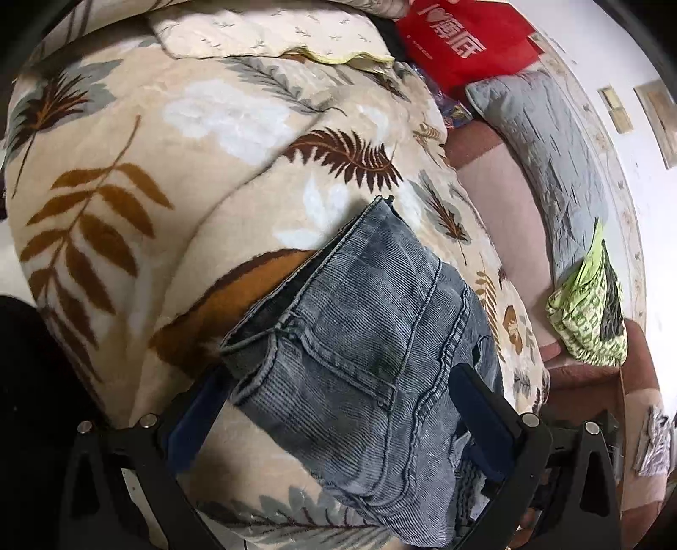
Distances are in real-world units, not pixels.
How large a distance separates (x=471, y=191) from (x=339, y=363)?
0.643 metres

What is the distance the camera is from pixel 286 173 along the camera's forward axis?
0.445ft

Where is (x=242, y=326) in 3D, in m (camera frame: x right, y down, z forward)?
(-0.042, 0.016, 0.110)

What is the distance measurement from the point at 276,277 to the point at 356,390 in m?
0.072

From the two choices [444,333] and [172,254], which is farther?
[444,333]

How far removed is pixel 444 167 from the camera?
17.95 inches

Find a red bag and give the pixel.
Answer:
(460, 38)

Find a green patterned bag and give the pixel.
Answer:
(593,313)

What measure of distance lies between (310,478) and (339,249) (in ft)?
0.443

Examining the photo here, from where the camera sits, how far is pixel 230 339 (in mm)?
104

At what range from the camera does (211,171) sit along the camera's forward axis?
123mm

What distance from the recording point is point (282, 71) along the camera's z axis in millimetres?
199

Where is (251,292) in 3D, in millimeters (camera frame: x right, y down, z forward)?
(-43, 0, 126)

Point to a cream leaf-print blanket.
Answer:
[169, 178]

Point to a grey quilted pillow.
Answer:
(550, 140)

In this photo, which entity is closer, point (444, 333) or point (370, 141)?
point (444, 333)

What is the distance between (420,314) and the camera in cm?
15.1

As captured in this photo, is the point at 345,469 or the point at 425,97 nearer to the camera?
the point at 345,469

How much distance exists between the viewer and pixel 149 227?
97 mm

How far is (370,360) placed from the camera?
0.118m

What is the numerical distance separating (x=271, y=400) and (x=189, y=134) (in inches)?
5.94
